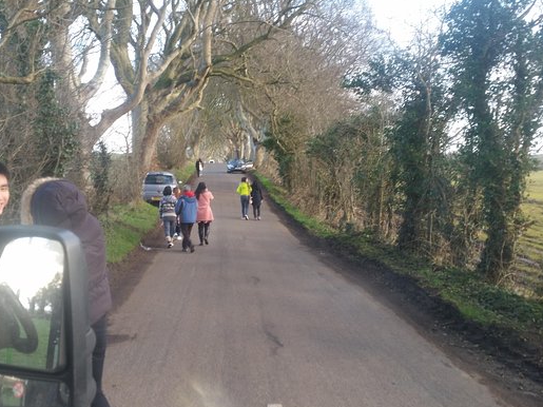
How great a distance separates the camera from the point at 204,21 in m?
22.3

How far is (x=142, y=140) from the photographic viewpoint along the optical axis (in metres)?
27.5

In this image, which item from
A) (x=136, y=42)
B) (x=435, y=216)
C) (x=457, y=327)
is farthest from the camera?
(x=136, y=42)

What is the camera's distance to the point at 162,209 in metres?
18.3

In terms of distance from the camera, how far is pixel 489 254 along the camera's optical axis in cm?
1262

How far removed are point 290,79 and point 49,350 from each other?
24782mm

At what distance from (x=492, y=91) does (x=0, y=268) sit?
38.6ft

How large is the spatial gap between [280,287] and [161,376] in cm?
573

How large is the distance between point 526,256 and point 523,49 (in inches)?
142

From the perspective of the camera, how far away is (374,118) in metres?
20.2

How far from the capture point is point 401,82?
51.7 feet

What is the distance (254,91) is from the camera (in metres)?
29.2

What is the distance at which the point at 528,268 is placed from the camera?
492 inches

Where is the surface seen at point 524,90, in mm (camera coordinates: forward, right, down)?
(11824, 4207, -1887)

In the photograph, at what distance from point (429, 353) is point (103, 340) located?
16.4ft

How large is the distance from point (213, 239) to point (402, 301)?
9.27 m

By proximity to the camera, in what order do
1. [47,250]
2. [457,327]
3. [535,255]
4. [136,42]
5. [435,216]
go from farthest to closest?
[136,42] > [435,216] > [535,255] > [457,327] > [47,250]

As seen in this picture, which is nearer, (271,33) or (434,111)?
(434,111)

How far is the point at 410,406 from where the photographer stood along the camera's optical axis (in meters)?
6.21

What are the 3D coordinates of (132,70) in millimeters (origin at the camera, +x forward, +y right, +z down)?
(24565, -4907, -4702)

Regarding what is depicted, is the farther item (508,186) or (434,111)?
(434,111)

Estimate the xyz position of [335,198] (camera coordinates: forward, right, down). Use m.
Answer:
(27.02, 2.46, -0.18)
